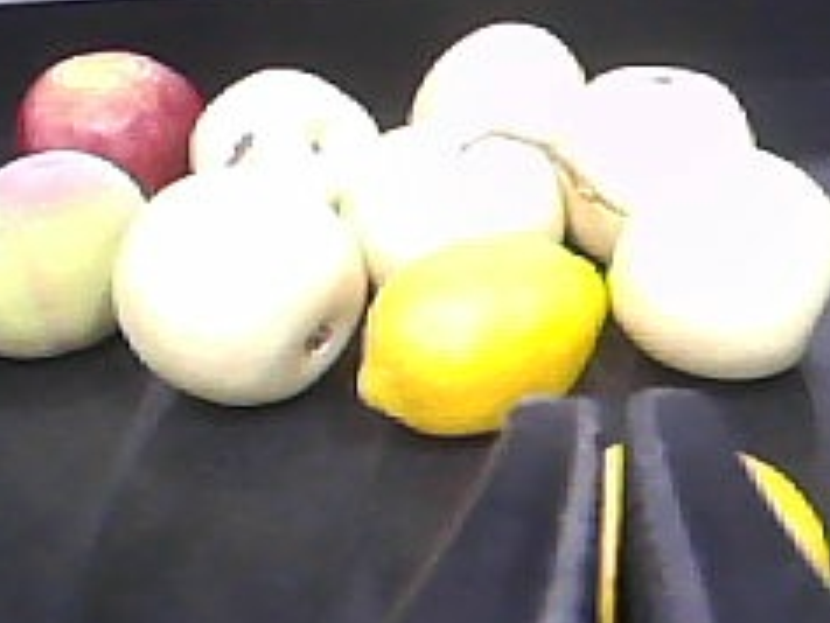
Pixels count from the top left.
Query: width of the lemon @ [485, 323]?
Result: 3.1 inches
